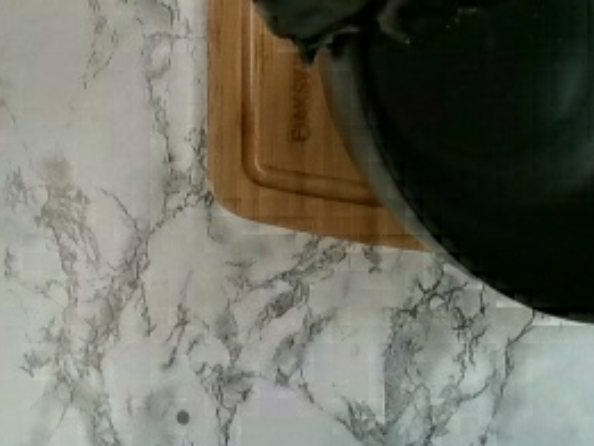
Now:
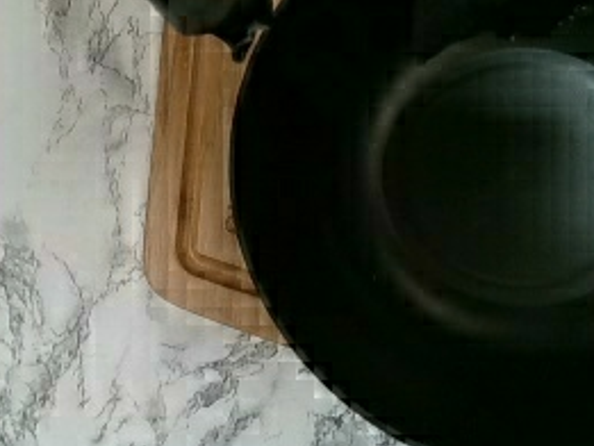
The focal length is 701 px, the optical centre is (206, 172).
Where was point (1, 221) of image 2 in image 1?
[40, 163]
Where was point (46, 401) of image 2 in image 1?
[110, 335]
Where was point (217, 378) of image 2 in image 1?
[287, 288]
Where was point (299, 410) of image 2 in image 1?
[373, 307]
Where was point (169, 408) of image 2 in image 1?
[240, 323]
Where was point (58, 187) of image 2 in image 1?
[99, 122]
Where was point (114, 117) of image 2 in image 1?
[154, 45]
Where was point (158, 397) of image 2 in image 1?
[227, 314]
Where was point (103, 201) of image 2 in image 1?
[150, 130]
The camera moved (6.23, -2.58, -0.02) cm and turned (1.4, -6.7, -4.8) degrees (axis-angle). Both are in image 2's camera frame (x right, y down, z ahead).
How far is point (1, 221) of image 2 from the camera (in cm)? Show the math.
Same point in image 1: (40, 163)
Lens distortion: small
Without the rotation = (40, 163) rotated by (-1.4, 6.7, 4.8) degrees = (125, 170)
Disparity in x = 125 - 1 = 124 px
Pixels from centre = 125 - 206 = -81 px
Depth = (focal length · move right - pixels from centre · move ahead) / disparity = (701 · 6.23 - (-81) · (-0.02)) / 124 = (4367.23 - 1.62) / 124 = 4365.61 / 124 = 35.2 cm
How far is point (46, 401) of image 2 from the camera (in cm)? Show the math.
Same point in image 1: (110, 335)
Lens distortion: small
Without the rotation = (110, 335) rotated by (-1.4, 6.7, 4.8) degrees = (178, 346)
Disparity in x = 178 - 46 = 132 px
Pixels from centre = 178 - 206 = -28 px
Depth = (focal length · move right - pixels from centre · move ahead) / disparity = (701 · 6.23 - (-28) · (-0.02)) / 132 = (4367.23 - 0.56) / 132 = 4366.67 / 132 = 33.1 cm
